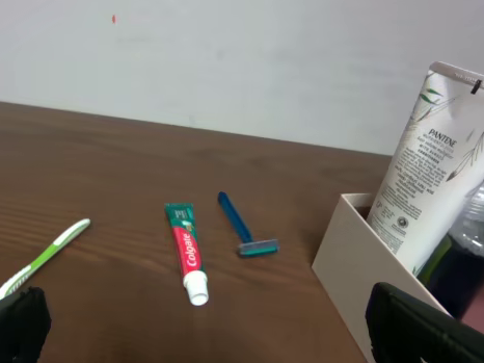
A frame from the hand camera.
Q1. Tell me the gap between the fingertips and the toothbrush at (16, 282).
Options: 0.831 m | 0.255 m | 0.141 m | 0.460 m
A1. 0.255 m

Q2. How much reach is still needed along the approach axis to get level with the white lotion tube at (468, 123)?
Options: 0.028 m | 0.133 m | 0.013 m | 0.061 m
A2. 0.133 m

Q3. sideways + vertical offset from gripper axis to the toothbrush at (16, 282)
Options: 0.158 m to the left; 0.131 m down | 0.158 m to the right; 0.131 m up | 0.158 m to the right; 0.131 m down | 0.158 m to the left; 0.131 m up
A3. 0.158 m to the left; 0.131 m down

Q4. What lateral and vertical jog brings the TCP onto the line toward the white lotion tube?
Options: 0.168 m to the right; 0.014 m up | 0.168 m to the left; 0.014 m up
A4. 0.168 m to the right; 0.014 m up

